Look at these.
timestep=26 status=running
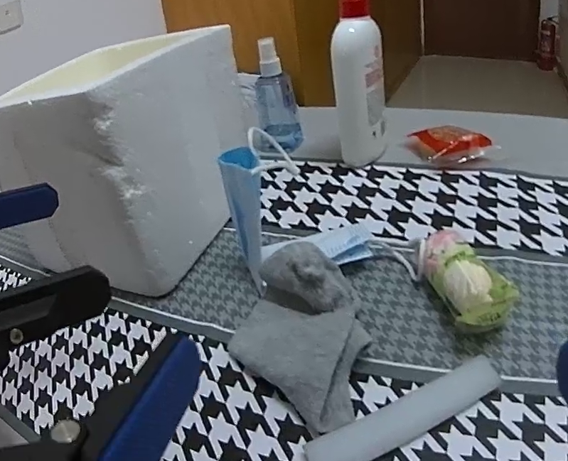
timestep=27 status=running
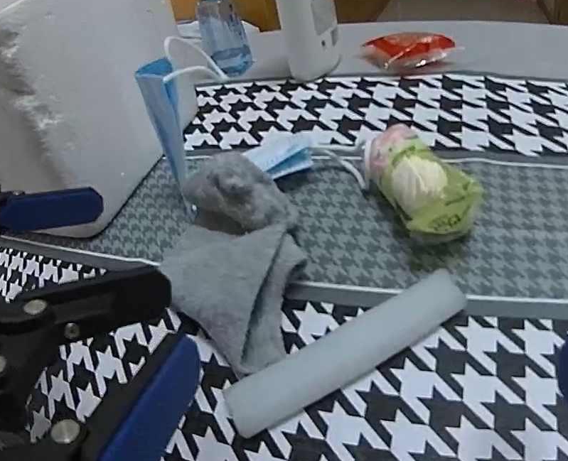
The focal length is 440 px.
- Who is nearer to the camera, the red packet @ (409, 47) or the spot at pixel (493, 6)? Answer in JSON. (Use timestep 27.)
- {"result": "red packet @ (409, 47)"}
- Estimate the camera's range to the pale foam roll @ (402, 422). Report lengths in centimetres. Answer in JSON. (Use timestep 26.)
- {"result_cm": 19}
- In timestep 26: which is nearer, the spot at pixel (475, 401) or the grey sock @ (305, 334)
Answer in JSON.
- {"result": "spot at pixel (475, 401)"}
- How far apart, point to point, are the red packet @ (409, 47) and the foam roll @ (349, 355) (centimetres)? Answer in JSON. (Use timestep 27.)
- {"result_cm": 28}
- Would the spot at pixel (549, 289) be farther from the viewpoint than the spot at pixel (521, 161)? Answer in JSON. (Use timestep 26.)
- {"result": false}
